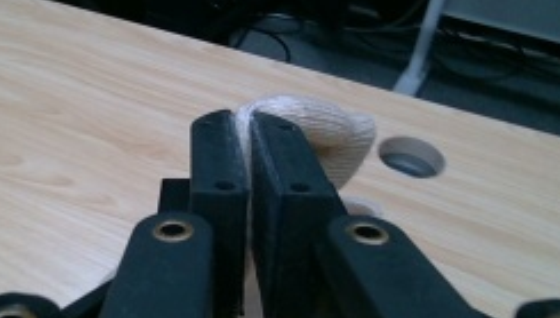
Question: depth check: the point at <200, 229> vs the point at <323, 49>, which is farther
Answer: point at <323, 49>

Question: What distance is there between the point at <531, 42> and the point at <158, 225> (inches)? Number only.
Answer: 85.2

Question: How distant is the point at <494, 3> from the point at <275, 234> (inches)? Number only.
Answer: 63.0

